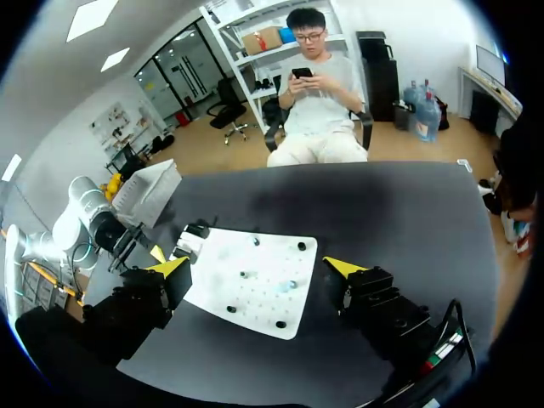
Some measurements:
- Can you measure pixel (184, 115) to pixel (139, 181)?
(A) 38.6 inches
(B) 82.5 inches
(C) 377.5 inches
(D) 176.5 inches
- (D) 176.5 inches
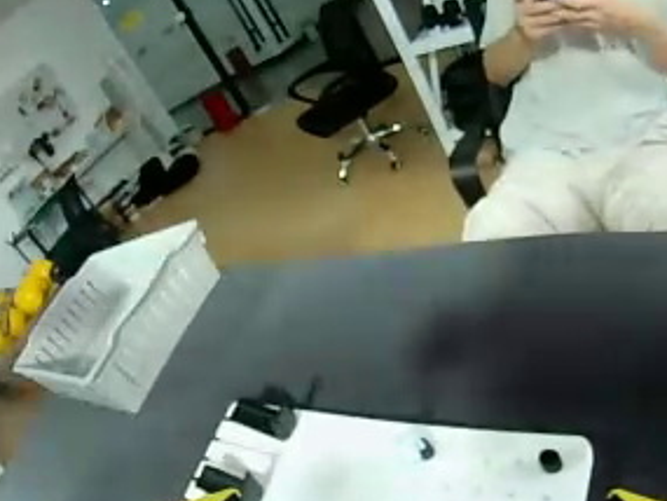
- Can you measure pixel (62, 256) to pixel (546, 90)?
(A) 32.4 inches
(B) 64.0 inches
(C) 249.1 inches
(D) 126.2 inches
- (D) 126.2 inches
